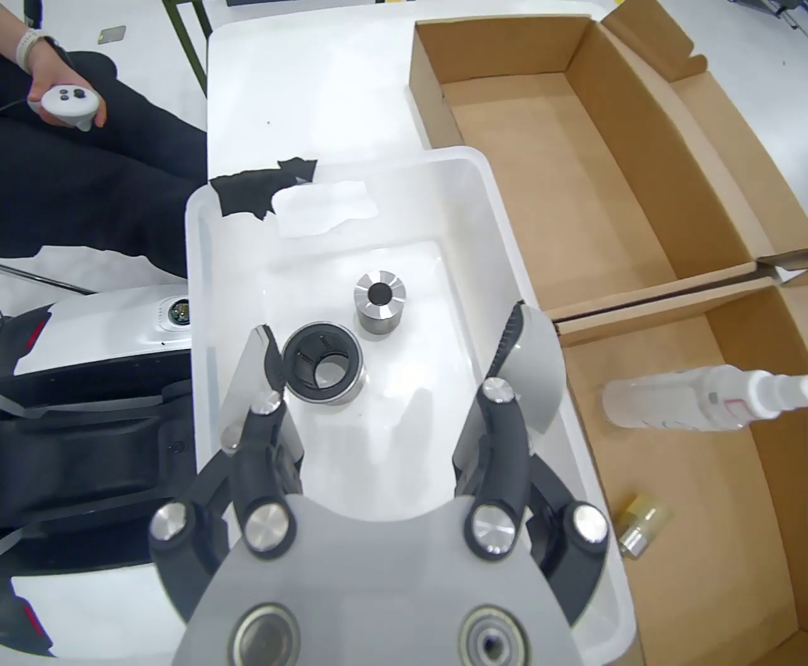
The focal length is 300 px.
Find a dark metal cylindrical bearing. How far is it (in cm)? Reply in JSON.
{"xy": [318, 354], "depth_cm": 22.3}
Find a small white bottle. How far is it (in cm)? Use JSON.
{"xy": [719, 396], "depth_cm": 15.7}
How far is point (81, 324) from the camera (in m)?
0.488
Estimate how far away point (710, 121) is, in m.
0.365
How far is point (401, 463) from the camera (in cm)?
23.8
